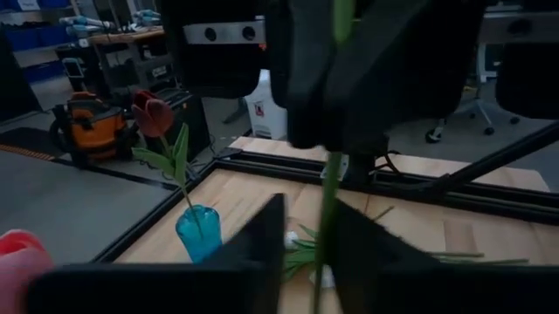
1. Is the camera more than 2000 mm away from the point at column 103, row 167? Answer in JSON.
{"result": true}
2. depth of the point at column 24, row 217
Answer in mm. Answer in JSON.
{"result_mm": 1968}
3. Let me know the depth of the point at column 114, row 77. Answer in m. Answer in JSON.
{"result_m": 3.339}
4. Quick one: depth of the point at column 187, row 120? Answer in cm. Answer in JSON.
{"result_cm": 242.4}
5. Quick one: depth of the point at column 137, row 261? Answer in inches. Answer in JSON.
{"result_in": 19.5}
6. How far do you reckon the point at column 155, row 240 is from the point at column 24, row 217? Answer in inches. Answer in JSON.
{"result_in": 84.3}
